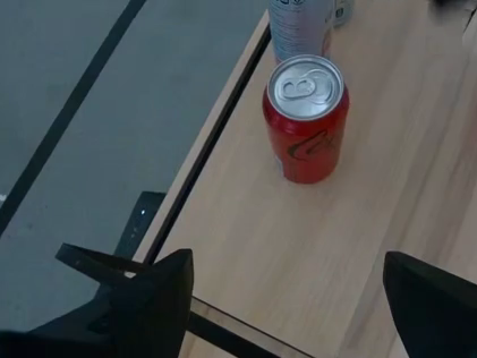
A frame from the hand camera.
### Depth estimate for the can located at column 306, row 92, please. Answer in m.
0.258

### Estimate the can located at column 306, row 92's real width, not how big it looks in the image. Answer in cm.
5.7

